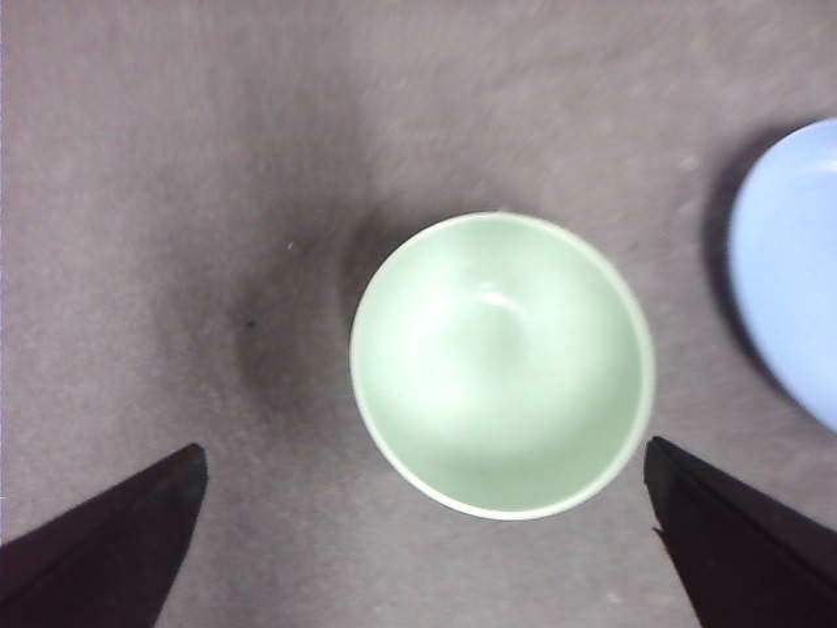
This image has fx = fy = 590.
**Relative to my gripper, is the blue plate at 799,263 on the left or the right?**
Right

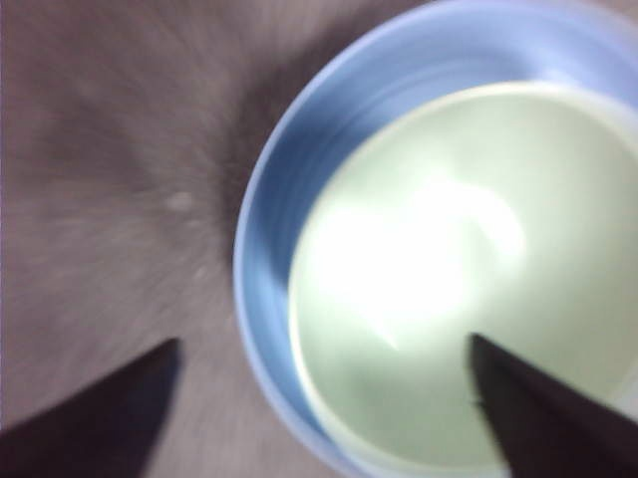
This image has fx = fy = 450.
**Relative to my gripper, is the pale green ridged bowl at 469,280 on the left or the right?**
Right

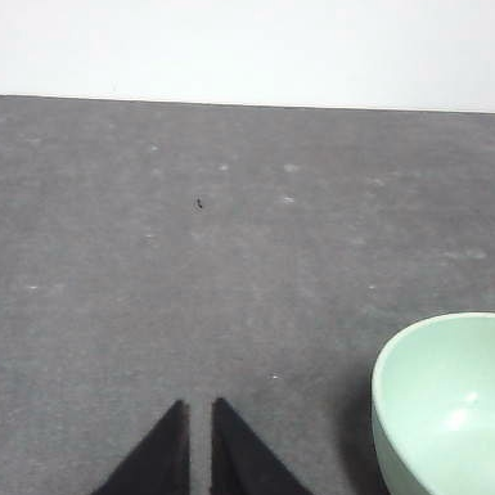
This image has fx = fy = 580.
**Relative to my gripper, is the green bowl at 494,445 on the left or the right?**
Right

